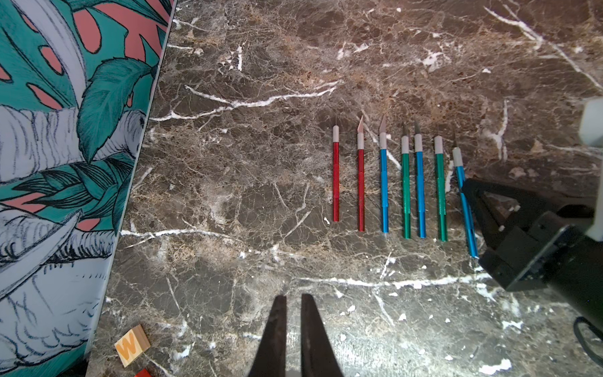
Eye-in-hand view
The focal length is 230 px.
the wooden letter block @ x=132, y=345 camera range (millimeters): 276
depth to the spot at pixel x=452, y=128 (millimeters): 280
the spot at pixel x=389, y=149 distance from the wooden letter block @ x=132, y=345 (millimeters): 390
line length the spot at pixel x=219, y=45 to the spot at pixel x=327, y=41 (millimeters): 167
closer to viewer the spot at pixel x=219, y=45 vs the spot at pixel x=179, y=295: spot at pixel x=179, y=295
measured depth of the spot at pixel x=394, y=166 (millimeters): 283
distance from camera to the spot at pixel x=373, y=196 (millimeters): 281
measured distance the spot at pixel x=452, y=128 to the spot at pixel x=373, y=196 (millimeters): 124
